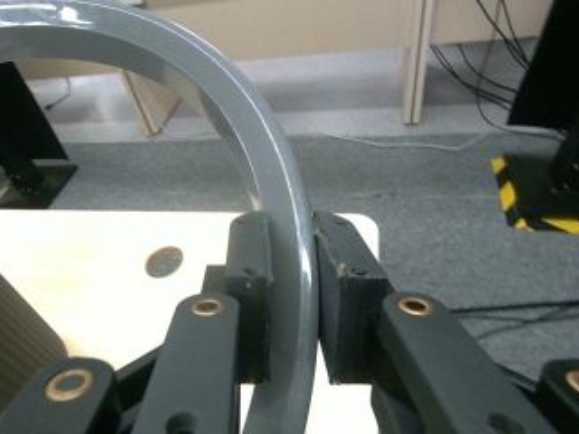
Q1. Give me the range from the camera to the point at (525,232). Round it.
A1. The point at (525,232) sits about 1.2 meters away.

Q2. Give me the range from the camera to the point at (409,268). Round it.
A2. The point at (409,268) sits about 1.2 meters away.

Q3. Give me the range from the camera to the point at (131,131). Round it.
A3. The point at (131,131) sits about 1.9 meters away.

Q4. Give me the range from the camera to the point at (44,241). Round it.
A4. The point at (44,241) sits about 0.5 meters away.

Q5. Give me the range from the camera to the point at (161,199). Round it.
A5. The point at (161,199) sits about 1.5 meters away.

